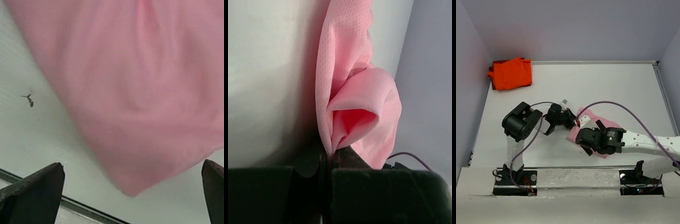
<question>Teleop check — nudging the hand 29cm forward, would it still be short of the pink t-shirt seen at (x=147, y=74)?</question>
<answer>Nope</answer>
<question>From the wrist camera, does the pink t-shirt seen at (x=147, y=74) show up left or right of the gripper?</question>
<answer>My answer: right.</answer>
